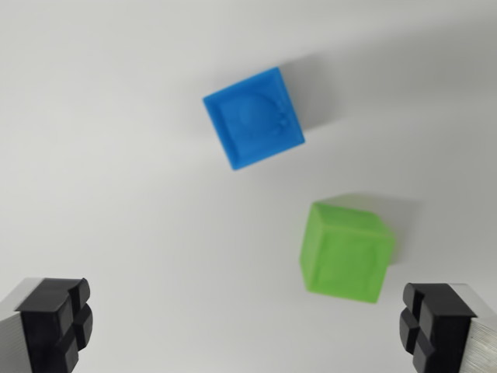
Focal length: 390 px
Toward the blue plastic cube at pixel <252, 113>: must the bright green translucent plastic cube at pixel <347, 248> shift left or right in the frame?
Answer: Left
Is the blue plastic cube at pixel <252, 113> narrow enough relative to a 2.5 centimeters gripper opening?
Answer: No
To bring the blue plastic cube at pixel <252, 113> over to the bright green translucent plastic cube at pixel <347, 248>, does the robot need to move it down or up in the image?
Answer: Down
